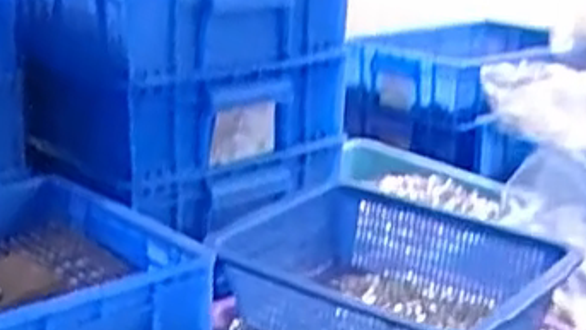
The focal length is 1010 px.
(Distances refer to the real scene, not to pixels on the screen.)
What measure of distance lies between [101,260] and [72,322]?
0.11 meters

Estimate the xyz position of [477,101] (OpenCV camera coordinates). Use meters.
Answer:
(0.292, -0.100, 1.603)

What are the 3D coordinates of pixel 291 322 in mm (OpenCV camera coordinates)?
(-2, 155, 992)

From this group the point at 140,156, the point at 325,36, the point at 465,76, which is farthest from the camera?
the point at 465,76

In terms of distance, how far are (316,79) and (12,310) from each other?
19.42 inches

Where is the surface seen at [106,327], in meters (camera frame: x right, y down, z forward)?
(-0.147, 0.129, 0.797)

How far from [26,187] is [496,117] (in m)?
0.83

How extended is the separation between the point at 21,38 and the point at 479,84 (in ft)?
2.49

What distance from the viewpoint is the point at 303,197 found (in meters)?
1.15

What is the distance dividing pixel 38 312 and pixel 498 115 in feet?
3.31

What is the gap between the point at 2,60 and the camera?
1.03 meters

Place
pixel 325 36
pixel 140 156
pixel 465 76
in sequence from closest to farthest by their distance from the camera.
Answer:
pixel 140 156, pixel 325 36, pixel 465 76

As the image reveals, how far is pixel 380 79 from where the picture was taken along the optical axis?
68.80 inches

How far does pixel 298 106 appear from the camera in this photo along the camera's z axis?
3.802ft

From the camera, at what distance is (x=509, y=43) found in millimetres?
1867

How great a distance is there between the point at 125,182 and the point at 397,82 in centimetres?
78.2

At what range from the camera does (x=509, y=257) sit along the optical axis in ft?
3.31

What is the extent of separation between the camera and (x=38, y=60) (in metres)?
1.07

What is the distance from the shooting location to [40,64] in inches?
42.20

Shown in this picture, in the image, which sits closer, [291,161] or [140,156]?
[140,156]

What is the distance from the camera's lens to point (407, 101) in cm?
174.4

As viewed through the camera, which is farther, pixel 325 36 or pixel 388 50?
pixel 388 50

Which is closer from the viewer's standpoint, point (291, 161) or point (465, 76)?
point (291, 161)
